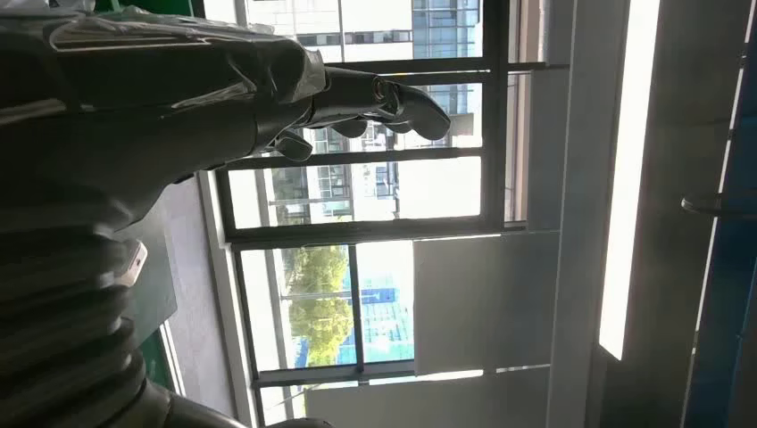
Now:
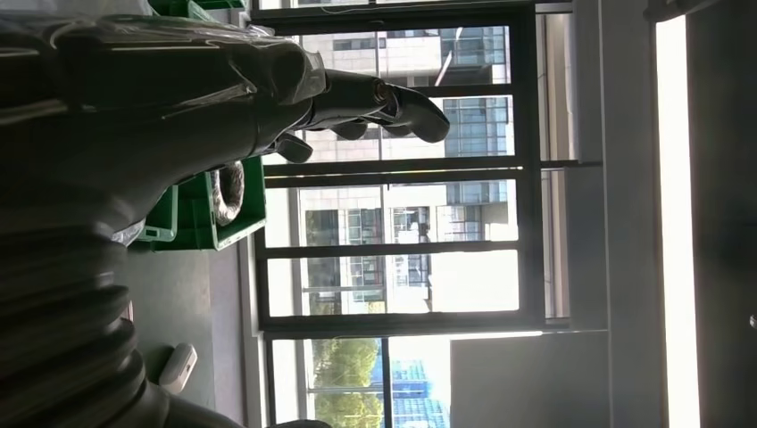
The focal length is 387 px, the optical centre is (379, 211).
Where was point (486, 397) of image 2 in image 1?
[448, 294]
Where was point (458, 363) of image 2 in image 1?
[422, 265]
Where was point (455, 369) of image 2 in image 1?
[419, 271]
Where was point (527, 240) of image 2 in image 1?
[491, 147]
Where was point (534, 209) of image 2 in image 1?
[499, 116]
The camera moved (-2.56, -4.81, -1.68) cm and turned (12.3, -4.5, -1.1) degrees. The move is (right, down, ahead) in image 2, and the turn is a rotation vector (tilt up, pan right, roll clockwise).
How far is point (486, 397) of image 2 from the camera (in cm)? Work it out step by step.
Same point in image 1: (448, 294)
Lens distortion: small
With the camera's turn undone = (448, 294) rotated by (-12.3, 4.5, 1.1) degrees = (484, 391)
Disparity in y = 391 - 397 = -6 px, too small to triangulate
Estimated depth ≈ 217.3 cm
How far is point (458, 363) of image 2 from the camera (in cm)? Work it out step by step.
Same point in image 1: (422, 265)
Lens distortion: small
With the camera's turn undone = (422, 265) rotated by (-12.3, 4.5, 1.1) degrees = (455, 356)
Disparity in y = 356 - 363 = -7 px, too small to triangulate
Estimated depth ≈ 220.6 cm
